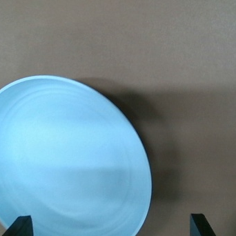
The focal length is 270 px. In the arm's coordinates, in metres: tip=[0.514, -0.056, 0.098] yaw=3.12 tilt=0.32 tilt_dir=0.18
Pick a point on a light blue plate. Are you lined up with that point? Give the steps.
Light blue plate: at (62, 166)
Going straight down, the gripper lands at: (147, 168)
Gap right in the picture ≈ -0.097 m
Gap up in the picture ≈ -0.011 m
Picture right, in the arm's axes = (cos(yaw), sin(yaw)) = (cos(3.12), sin(3.12)) = (-1.000, 0.022)
Picture up, in the arm's axes = (-sin(yaw), cos(yaw)) = (-0.022, -1.000)
Move = gap right * picture right + gap up * picture up = -0.097 * (-1.000, 0.022) + (-0.011) * (-0.022, -1.000) = (0.097, 0.009) m
New position = tip + move = (0.514, -0.056) + (0.097, 0.009) = (0.611, -0.047) m
Distance to move = sqrt(0.097^2 + 0.009^2) = 0.097 m
Lined up (within 0.02 m)? 0.097 >= 0.02, so no
